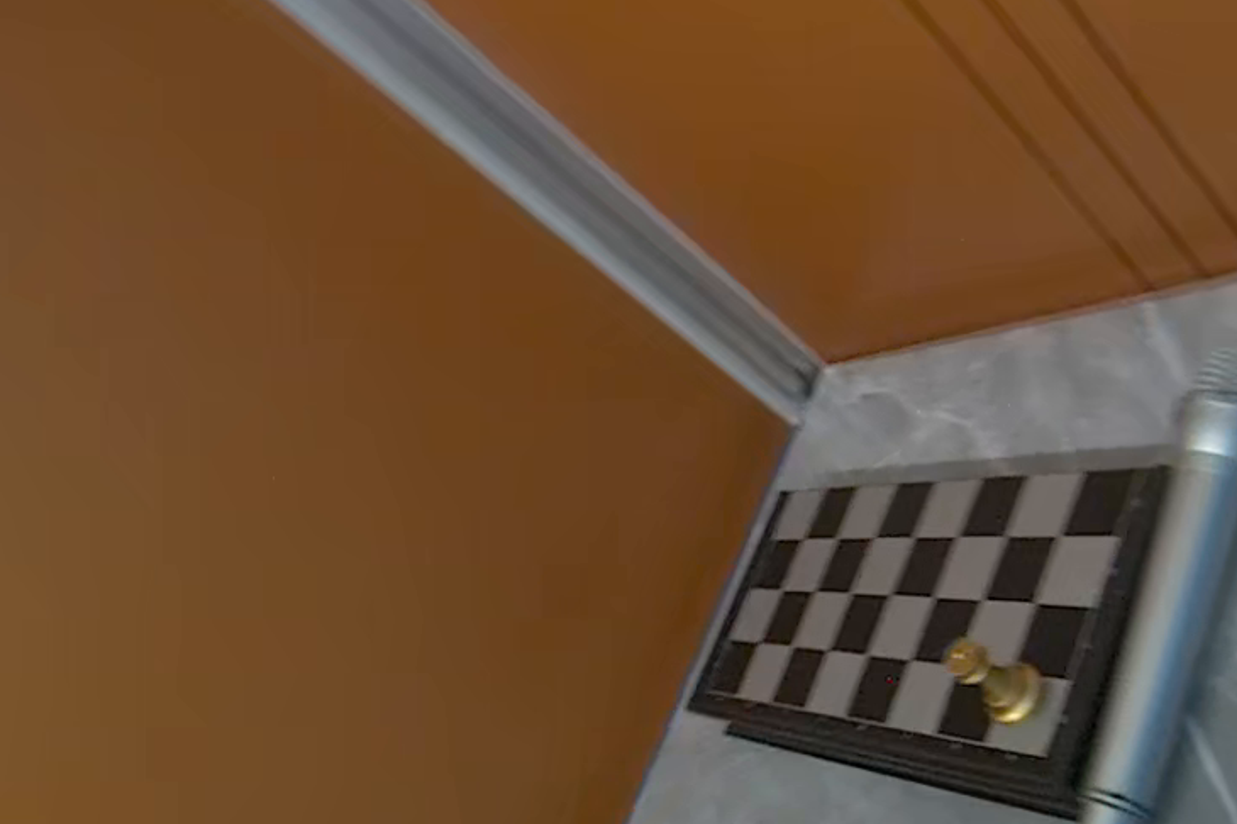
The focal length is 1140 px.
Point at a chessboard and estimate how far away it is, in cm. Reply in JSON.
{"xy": [992, 551], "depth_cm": 59.9}
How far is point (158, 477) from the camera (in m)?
0.701
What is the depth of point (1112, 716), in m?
0.504
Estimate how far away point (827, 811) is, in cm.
65.9
